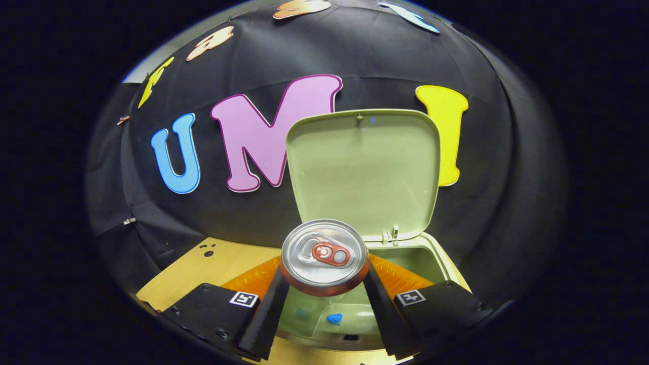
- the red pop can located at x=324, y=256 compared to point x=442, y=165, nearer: The red pop can located at x=324, y=256
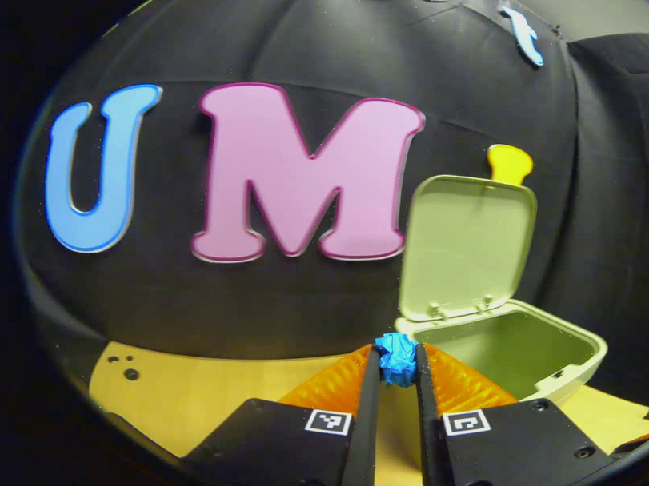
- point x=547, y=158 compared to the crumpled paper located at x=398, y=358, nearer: The crumpled paper located at x=398, y=358
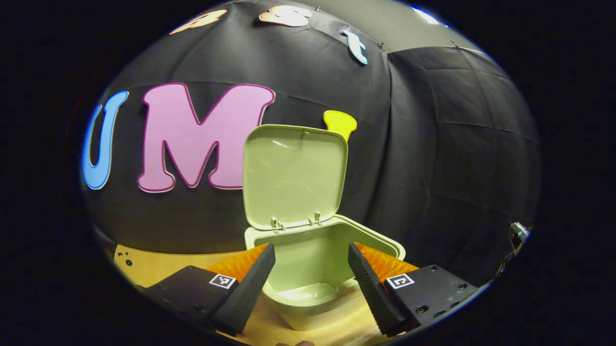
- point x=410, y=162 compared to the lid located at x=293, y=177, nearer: The lid located at x=293, y=177
